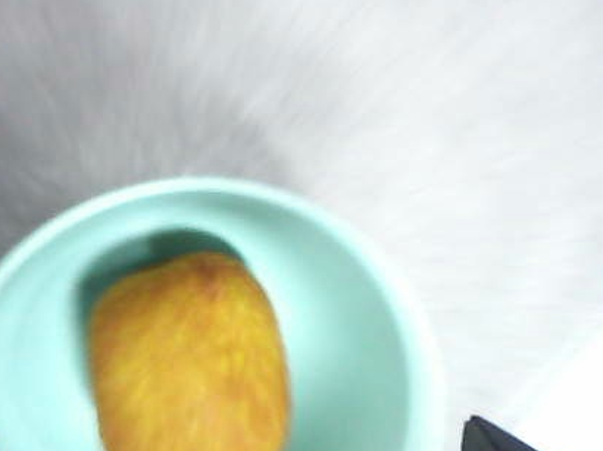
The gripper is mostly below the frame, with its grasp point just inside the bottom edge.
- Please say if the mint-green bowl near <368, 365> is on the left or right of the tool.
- Right
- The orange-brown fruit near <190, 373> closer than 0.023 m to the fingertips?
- No
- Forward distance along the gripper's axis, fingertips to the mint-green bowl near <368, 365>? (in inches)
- 2.3 in
